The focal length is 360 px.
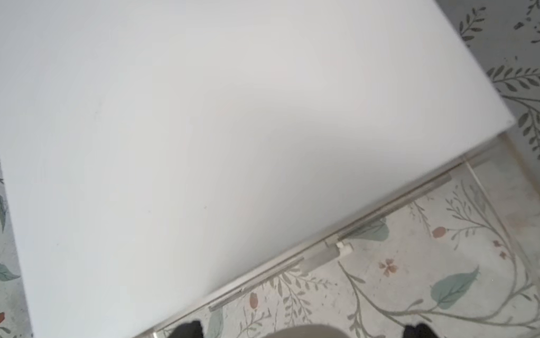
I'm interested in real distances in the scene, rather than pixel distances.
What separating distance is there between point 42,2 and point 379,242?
209 mm

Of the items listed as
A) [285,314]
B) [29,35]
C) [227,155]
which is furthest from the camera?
[285,314]

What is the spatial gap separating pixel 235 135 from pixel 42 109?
76 millimetres

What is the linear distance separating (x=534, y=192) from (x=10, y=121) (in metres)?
0.265

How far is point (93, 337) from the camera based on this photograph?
0.384 ft

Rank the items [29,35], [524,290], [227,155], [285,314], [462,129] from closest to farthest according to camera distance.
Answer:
[462,129] → [227,155] → [29,35] → [524,290] → [285,314]

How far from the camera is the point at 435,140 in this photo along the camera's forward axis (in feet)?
0.299

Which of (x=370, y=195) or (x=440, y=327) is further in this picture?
(x=440, y=327)

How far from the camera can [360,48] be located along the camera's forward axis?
101mm

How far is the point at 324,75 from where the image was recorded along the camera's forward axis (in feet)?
0.339

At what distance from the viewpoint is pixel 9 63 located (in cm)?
14.5

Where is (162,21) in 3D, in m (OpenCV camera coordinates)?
(-0.037, -0.048, 0.125)

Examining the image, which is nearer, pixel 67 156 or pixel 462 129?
pixel 462 129

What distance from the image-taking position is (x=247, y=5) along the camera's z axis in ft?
0.376

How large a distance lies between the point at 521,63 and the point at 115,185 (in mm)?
241

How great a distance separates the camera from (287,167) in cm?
10.4

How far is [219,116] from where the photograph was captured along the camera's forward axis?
11.3 cm

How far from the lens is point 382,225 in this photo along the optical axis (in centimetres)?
23.0

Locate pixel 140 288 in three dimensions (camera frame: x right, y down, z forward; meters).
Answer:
(-0.038, 0.033, 0.114)

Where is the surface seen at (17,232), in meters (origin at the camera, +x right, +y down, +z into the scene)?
(-0.084, 0.019, 0.132)

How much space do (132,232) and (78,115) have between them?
0.148 feet

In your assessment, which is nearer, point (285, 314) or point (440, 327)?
point (440, 327)

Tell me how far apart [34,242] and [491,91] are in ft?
0.485
